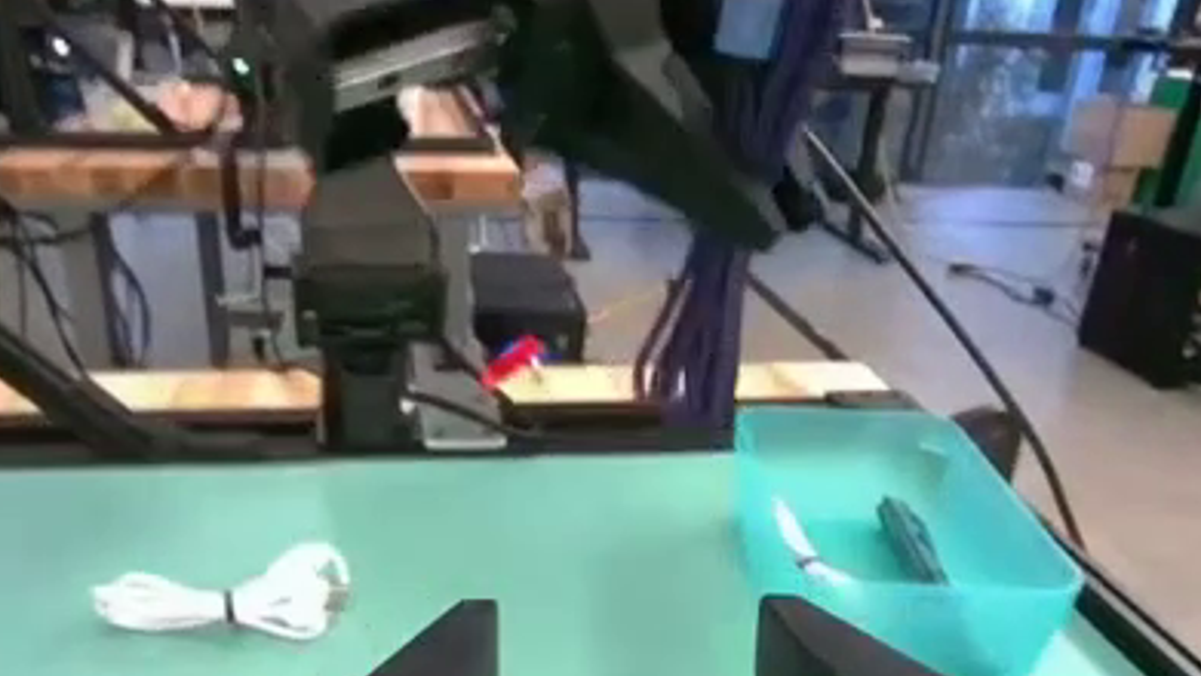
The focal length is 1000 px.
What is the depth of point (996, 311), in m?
3.621
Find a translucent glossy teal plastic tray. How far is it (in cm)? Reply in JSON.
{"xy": [830, 459], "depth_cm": 58.1}
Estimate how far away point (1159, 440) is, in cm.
267.7
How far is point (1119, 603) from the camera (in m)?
0.472
